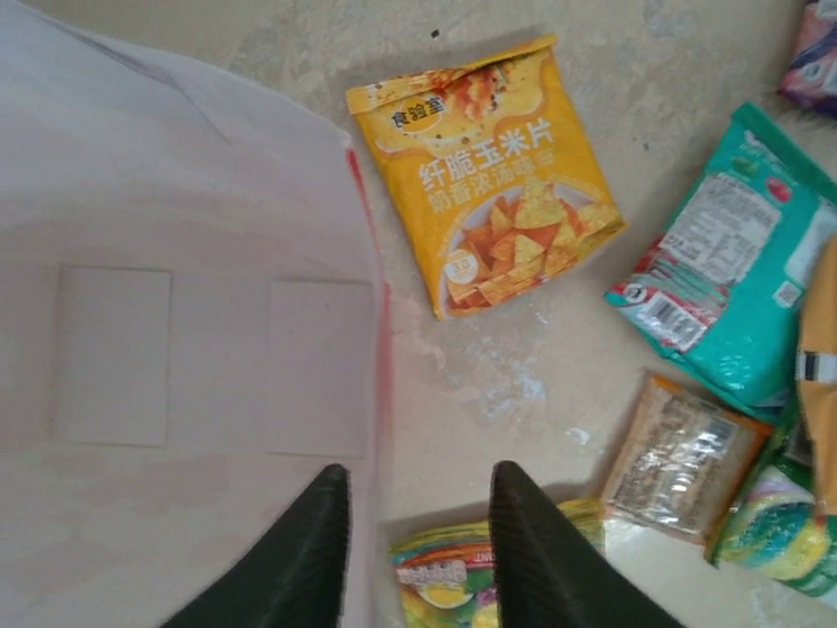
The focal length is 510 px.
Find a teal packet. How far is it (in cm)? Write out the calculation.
Pixel: (713, 295)
Endpoints: (684, 369), (824, 172)
Span in pixels = √((824 - 684)² + (369 - 172)²) = 242 px
Physical span ≈ 14.4 cm
Distance = focal length · physical span / span in pixels = 510 · 14.4 / 242 = 30.3 cm
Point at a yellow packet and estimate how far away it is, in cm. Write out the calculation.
Pixel: (480, 147)
Endpoints: (450, 68), (531, 286)
Span in pixels = √((531 - 450)² + (286 - 68)²) = 233 px
Physical span ≈ 14.0 cm
Distance = focal length · physical span / span in pixels = 510 · 14.0 / 233 = 30.6 cm
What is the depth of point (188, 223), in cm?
32.3
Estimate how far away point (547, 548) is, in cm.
6.8
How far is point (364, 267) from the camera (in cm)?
32.6
